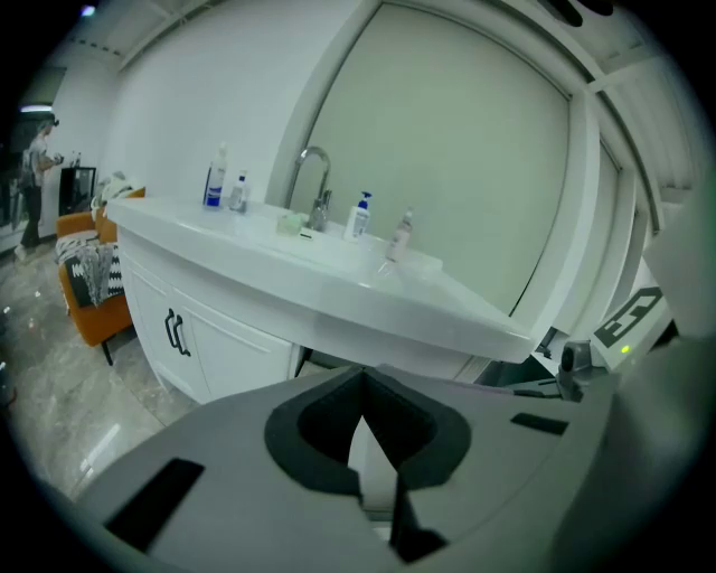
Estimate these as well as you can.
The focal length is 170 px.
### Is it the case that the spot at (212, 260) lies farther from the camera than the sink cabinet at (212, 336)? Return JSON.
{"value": false}

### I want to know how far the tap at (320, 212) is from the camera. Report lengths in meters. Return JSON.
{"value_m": 0.536}

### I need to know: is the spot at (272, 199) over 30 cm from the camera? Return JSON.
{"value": true}

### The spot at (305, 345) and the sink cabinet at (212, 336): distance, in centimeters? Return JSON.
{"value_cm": 20.7}

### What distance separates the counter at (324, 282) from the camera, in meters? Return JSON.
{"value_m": 0.171}

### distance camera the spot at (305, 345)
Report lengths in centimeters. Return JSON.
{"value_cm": 24.7}

